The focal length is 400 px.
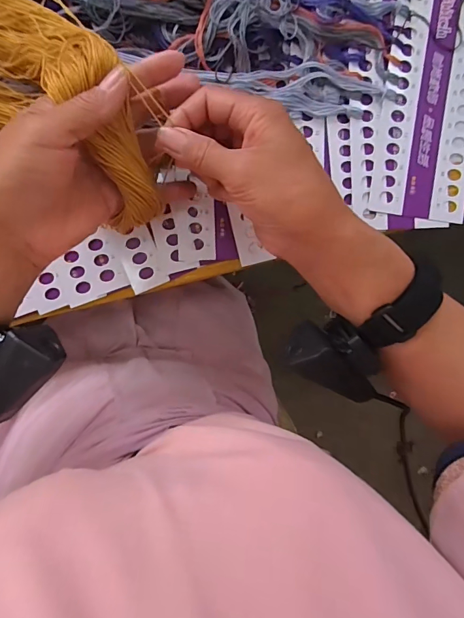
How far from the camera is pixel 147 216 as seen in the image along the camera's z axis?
0.908 feet

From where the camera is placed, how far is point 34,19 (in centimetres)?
24.3

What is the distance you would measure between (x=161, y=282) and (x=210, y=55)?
0.18 m

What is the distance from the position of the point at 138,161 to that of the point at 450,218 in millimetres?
264

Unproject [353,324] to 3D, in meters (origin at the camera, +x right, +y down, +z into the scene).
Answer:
(0.081, 0.009, 0.273)

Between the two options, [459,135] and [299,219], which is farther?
[459,135]

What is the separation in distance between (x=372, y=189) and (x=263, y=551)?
0.27 m

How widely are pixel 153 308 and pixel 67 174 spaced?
0.22 m

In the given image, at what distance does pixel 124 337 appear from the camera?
417 mm

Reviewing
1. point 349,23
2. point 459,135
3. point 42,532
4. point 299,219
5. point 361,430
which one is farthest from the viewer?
point 361,430

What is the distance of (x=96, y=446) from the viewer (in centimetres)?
31.3

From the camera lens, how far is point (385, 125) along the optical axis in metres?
0.32

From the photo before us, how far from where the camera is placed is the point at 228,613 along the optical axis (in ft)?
0.53

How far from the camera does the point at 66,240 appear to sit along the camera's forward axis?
241 millimetres

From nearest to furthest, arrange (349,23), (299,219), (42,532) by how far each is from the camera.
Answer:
(42,532)
(299,219)
(349,23)

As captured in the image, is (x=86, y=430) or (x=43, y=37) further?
(x=86, y=430)

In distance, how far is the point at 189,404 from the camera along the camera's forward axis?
1.164ft

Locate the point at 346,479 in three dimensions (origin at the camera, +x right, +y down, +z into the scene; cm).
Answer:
(6.0, 8.9, 22.1)

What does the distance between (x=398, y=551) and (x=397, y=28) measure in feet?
1.19

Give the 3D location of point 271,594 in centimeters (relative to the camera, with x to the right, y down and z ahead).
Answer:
(1.5, 11.2, 16.9)

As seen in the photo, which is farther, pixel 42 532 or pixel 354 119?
pixel 354 119

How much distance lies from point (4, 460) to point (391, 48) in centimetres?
47.7

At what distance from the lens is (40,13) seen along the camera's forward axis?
0.799ft
